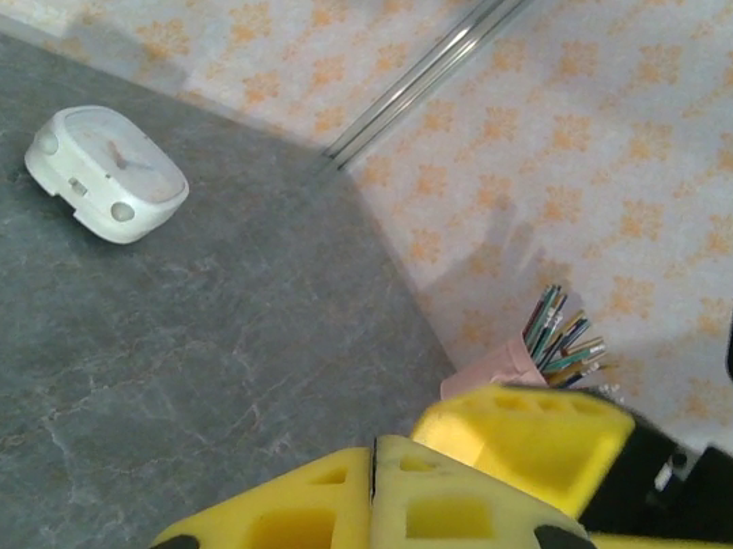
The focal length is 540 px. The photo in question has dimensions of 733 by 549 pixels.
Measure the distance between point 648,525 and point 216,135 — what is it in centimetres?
53.5

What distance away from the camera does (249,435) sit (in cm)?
36.2

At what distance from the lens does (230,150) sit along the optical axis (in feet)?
1.90

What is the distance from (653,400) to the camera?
2.041ft

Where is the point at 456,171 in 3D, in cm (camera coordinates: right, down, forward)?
(12.8, -14.6, 76.0)

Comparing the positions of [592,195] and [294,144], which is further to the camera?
[294,144]

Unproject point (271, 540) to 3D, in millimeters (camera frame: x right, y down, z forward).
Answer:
(-13, 36, 72)

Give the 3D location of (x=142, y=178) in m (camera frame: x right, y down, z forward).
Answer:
(-0.155, -0.066, 0.371)

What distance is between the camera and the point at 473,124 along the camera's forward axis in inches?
29.42

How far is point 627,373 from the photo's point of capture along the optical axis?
0.64 metres

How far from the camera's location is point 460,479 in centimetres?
7.5

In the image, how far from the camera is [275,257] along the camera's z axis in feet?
1.71

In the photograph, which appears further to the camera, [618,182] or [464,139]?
[464,139]

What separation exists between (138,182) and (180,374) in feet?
0.43

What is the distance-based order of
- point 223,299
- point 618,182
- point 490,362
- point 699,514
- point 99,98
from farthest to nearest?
1. point 618,182
2. point 490,362
3. point 99,98
4. point 223,299
5. point 699,514

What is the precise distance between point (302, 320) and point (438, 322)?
0.32 meters

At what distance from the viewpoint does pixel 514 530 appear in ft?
0.21

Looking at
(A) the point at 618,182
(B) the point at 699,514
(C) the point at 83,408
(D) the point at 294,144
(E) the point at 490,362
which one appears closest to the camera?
(B) the point at 699,514

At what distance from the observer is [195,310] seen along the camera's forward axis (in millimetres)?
394

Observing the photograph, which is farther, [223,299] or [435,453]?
[223,299]

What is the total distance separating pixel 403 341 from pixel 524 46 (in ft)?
1.41

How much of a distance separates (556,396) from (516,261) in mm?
570

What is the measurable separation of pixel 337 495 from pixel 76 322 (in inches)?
11.51
